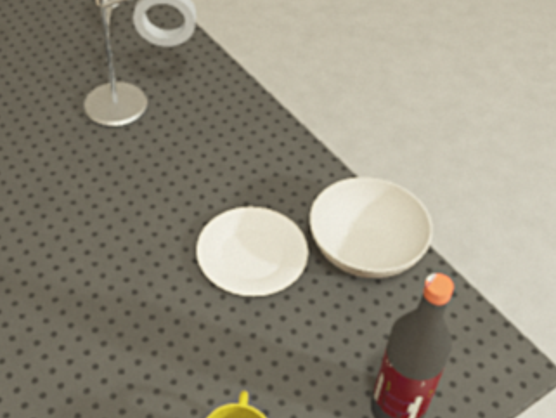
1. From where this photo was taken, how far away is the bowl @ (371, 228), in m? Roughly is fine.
1.4 metres
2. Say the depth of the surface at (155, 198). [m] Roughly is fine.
1.4 metres
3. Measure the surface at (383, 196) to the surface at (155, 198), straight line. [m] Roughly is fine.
0.4 metres
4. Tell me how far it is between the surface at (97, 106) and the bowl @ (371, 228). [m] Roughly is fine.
0.6 metres
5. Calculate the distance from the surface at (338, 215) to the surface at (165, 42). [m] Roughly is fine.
0.4 metres
